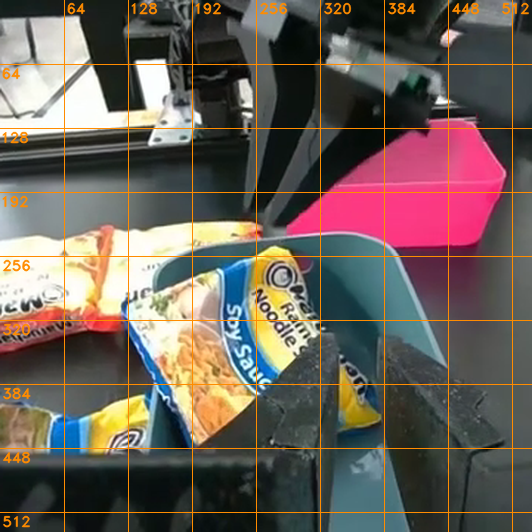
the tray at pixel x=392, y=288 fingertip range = 18 cm
